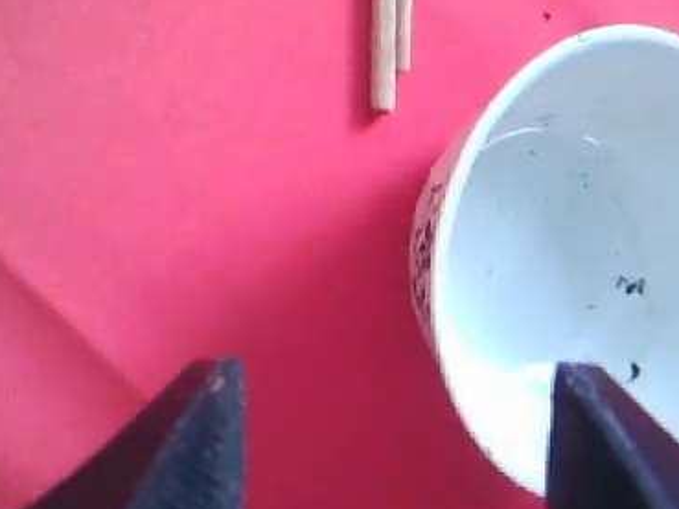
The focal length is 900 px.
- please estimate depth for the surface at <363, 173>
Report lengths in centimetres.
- It's 26.4 cm away.
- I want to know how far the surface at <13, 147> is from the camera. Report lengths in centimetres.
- It's roughly 22.2 cm from the lens.
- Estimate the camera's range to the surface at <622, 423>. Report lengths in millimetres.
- 98 mm.
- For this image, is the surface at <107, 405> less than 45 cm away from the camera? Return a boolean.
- True
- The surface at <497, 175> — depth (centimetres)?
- About 27.9 cm.
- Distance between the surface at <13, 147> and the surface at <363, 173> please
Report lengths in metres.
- Just about 0.095 m.
